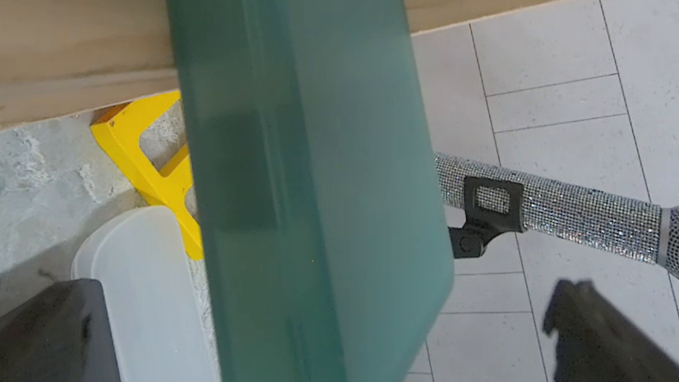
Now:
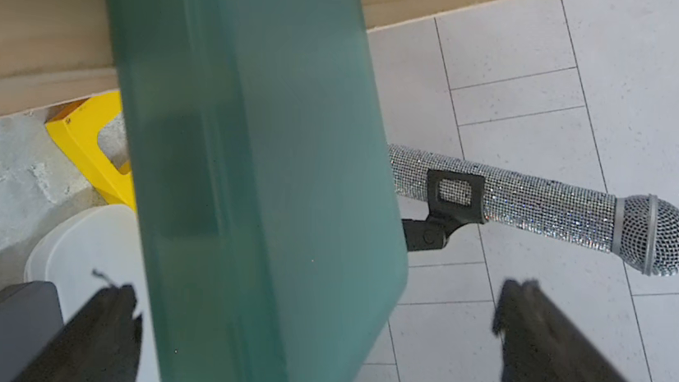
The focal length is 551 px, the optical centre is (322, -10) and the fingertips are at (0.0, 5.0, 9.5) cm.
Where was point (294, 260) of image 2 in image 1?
[348, 257]
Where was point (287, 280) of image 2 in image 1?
[341, 276]
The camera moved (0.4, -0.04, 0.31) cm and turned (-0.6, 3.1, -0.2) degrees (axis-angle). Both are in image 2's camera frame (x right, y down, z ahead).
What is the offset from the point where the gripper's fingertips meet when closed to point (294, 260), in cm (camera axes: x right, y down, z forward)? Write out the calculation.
Same point in image 1: (348, 257)
Lens distortion: small
Corrected for the turn = (348, 257) rotated by (0.6, -3.1, 0.2) degrees = (317, 250)
Parallax in x = 317 - 294 = 23 px
Pixels from centre = 317 - 322 = -5 px
Depth = (focal length * move right - pixels from centre * move ahead) / parallax = (551 * 0.4 - (-5) * 0.31) / 23 = (220.4 - (-1.55)) / 23 = 221.95 / 23 = 9.7 cm
Right of the camera: about -0.5 cm
Down from the camera: about 4.4 cm
Offset = (right, down, depth) - fingertips = (-0.5, 4.4, 9.7) - (0.0, 5.0, 9.5) = (-0.5, -0.6, 0.2) cm
Between the fingers? yes
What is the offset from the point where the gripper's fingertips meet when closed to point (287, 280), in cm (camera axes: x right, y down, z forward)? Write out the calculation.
Same point in image 1: (341, 276)
Lens distortion: small
Corrected for the turn = (341, 276) rotated by (0.6, -3.1, 0.2) degrees = (310, 269)
Parallax in x = 310 - 287 = 23 px
Pixels from centre = 310 - 322 = -12 px
Depth = (focal length * move right - pixels from centre * move ahead) / parallax = (551 * 0.4 - (-12) * 0.31) / 23 = (220.4 - (-3.72)) / 23 = 224.12 / 23 = 9.7 cm
Right of the camera: about -0.6 cm
Down from the camera: about 4.8 cm
Offset = (right, down, depth) - fingertips = (-0.6, 4.8, 9.7) - (0.0, 5.0, 9.5) = (-0.6, -0.2, 0.2) cm
Between the fingers? yes
